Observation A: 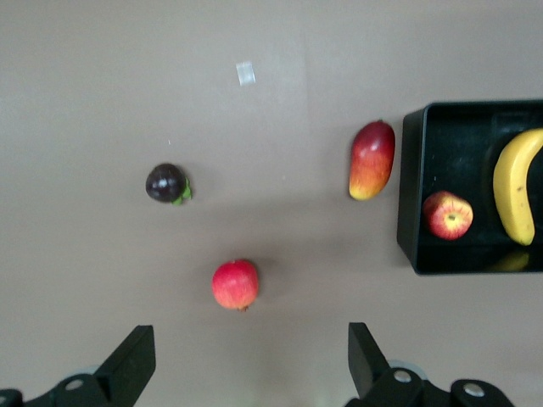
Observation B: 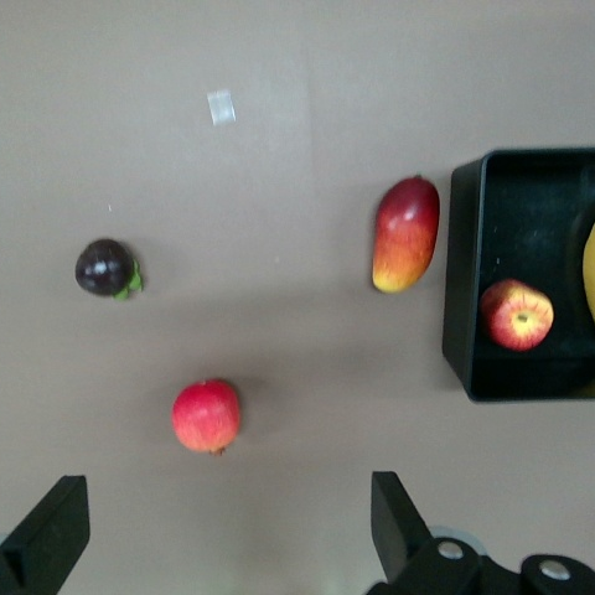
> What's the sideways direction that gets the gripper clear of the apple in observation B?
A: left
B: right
A
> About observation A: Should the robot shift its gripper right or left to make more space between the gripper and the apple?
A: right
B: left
B
